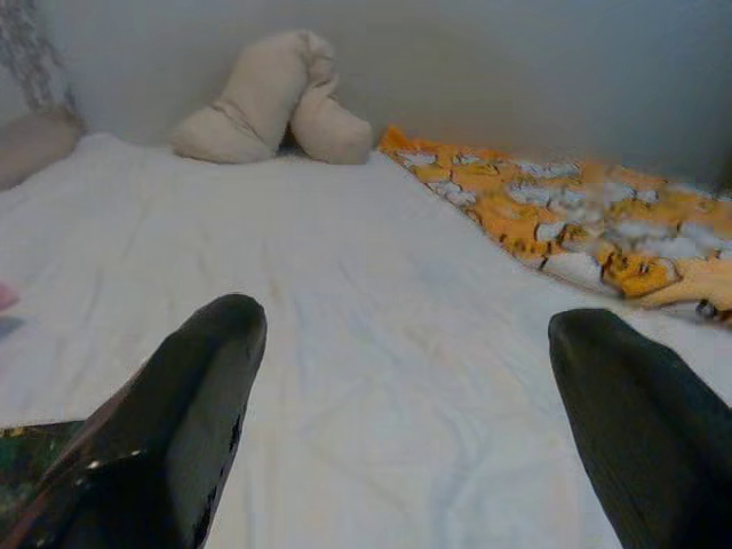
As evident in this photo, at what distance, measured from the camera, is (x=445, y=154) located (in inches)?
51.28

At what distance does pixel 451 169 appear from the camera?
1168 millimetres

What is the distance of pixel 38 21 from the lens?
103.5 centimetres

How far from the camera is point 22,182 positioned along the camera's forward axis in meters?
0.836

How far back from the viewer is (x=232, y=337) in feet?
0.270

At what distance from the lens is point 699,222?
37.76 inches

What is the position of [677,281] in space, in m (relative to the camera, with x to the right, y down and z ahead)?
(0.411, 0.009, 0.611)

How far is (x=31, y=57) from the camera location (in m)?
0.986

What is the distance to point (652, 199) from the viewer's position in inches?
43.27

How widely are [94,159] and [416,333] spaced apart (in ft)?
2.848

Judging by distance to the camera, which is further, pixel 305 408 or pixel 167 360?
pixel 305 408

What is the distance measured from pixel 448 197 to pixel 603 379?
91.3cm

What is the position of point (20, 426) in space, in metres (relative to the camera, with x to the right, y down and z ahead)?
(-0.261, 0.113, 0.349)

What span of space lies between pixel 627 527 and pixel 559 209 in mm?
960

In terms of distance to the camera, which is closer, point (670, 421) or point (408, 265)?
point (670, 421)

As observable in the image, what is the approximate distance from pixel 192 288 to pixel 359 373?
0.247 metres

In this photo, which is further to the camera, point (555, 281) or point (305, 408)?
point (555, 281)

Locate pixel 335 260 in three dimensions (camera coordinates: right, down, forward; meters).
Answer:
(-0.046, -0.021, 0.669)

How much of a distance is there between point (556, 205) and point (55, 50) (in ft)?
3.939

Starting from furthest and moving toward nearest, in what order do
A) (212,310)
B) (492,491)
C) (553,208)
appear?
1. (553,208)
2. (492,491)
3. (212,310)

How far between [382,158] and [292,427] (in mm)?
1004

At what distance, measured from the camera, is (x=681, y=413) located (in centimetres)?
6.4

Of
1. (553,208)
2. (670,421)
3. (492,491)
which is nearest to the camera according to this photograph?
(670,421)
